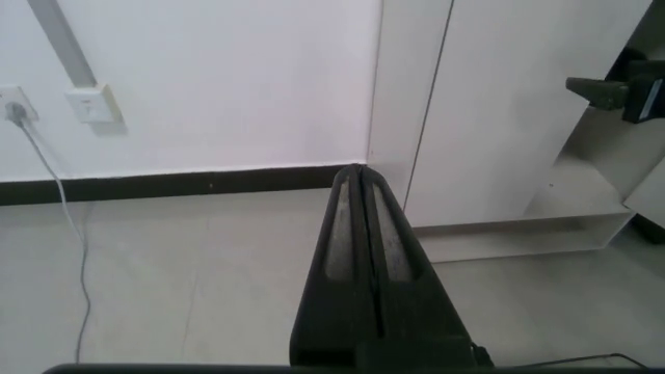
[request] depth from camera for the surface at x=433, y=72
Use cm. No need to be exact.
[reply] 37 cm
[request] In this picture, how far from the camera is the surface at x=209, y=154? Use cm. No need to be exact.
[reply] 67 cm
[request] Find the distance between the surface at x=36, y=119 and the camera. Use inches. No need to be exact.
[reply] 23 in
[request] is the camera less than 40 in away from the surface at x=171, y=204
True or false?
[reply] true
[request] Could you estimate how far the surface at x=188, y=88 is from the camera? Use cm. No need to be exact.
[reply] 58 cm
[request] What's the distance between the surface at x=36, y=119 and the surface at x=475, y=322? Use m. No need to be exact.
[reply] 0.83 m
